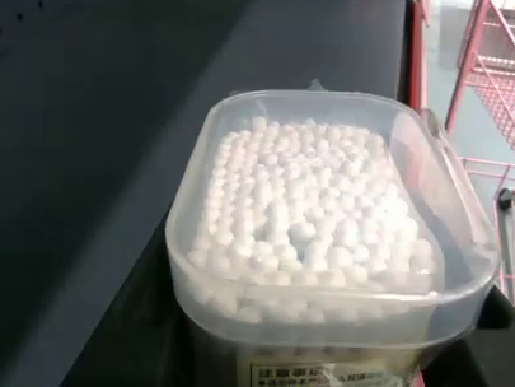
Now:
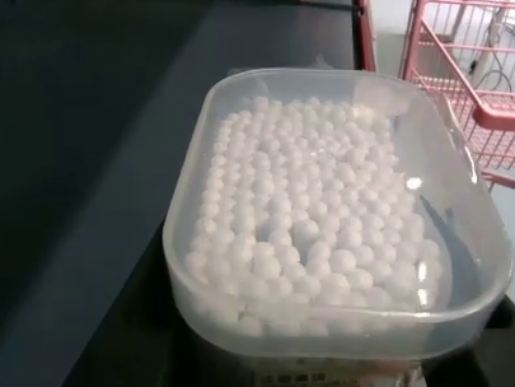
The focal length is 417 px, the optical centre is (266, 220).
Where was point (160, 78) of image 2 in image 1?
[200, 71]
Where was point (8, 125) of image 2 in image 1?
[53, 117]
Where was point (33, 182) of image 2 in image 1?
[72, 177]
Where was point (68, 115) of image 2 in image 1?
[109, 109]
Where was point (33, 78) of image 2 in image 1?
[80, 69]
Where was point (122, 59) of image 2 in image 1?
[165, 50]
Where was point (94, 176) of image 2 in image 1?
[129, 173]
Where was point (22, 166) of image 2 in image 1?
[63, 160]
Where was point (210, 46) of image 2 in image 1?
[252, 37]
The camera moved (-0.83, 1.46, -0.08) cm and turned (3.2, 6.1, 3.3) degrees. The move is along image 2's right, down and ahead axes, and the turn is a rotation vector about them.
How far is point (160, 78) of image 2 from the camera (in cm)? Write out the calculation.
Same point in image 1: (200, 71)
Lens distortion: small
Corrected for the turn = (200, 71) rotated by (-3.2, -6.1, -3.3) degrees = (147, 99)
Shift in y = 99 - 78 = 21 px
Pixels from centre = 99 - 220 = -121 px
Depth = (focal length × move down - pixels from centre × move ahead) / shift = (417 × 1.46 - (-121) × (-0.08)) / 21 = (608.82 - 9.68) / 21 = 599.14 / 21 = 28.5 cm
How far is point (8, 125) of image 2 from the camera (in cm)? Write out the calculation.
Same point in image 1: (53, 117)
Lens distortion: small
Corrected for the turn = (53, 117) rotated by (-3.2, -6.1, -3.3) degrees = (-9, 150)
Shift in y = 150 - 125 = 25 px
Pixels from centre = 150 - 220 = -70 px
Depth = (focal length × move down - pixels from centre × move ahead) / shift = (417 × 1.46 - (-70) × (-0.08)) / 25 = (608.82 - 5.6) / 25 = 603.22 / 25 = 24.1 cm
